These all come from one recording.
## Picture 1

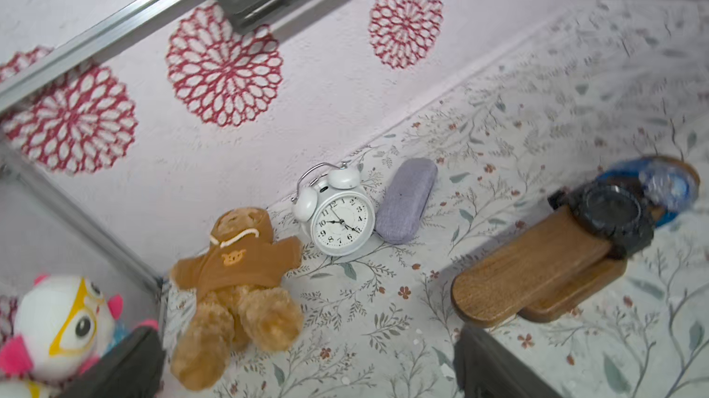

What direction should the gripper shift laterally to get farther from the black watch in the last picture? left
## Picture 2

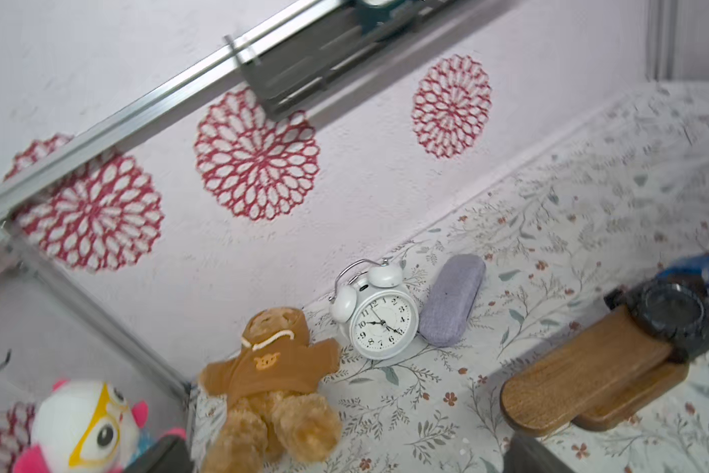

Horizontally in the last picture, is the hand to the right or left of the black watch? left
